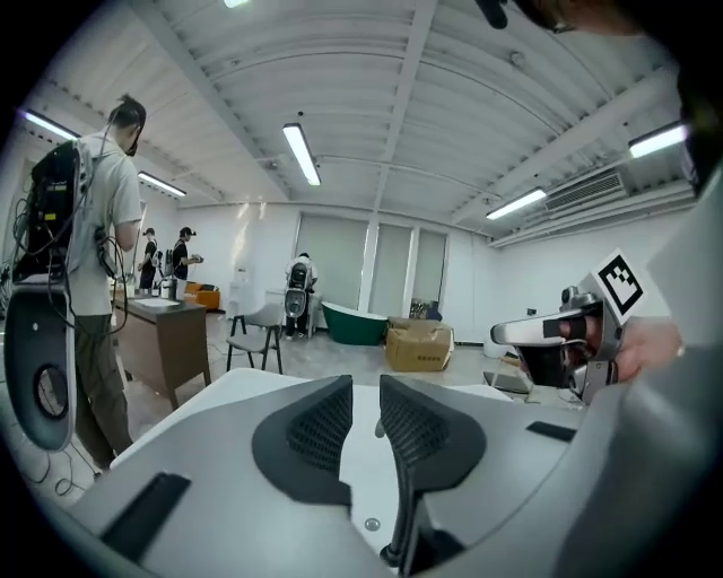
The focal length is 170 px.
Please report the distance between the lens and point (318, 233). In m, please. Return JSON. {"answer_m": 3.57}
camera to point (276, 233) distance pls
In m, please. Return JSON. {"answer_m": 3.39}
i need the depth for point (445, 227)
In m, please. Return JSON. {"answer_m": 3.60}
